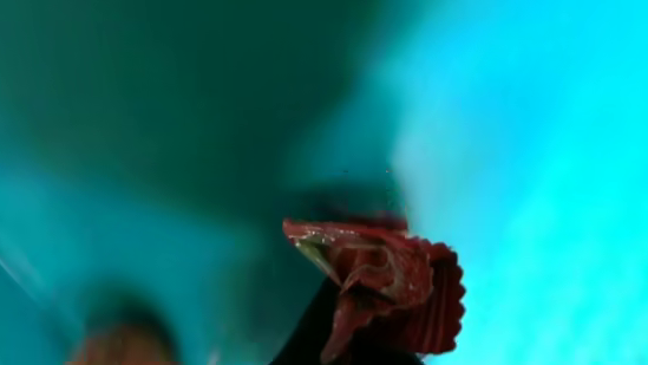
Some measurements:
1. sideways move needed to align with the wrapper near (x=384, y=282)?
Roughly 0.8 cm right for the wrapper near (x=384, y=282).
2. up or down, end-effector frame, gripper line to the wrapper near (x=384, y=282), how far
Go 1.3 cm up.
